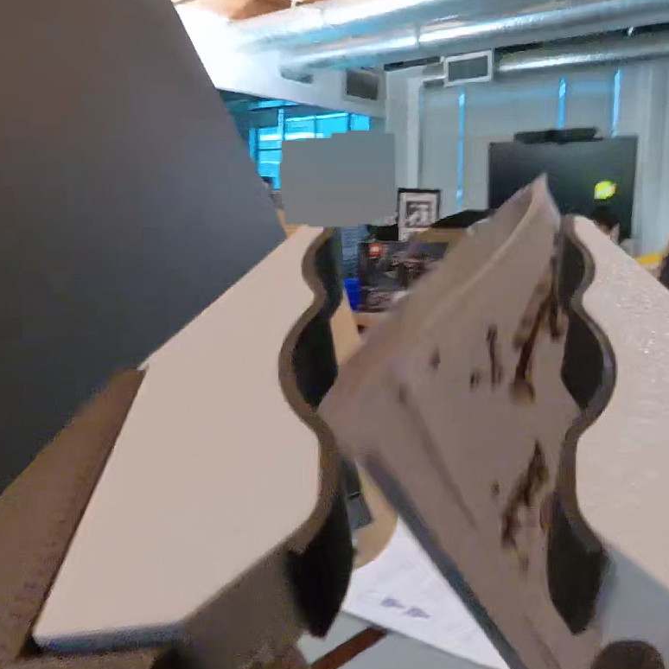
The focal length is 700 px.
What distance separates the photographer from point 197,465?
8.4cm

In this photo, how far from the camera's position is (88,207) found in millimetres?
399

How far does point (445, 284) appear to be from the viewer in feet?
0.565

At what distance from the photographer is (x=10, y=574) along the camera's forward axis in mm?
76

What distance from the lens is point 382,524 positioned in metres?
0.453
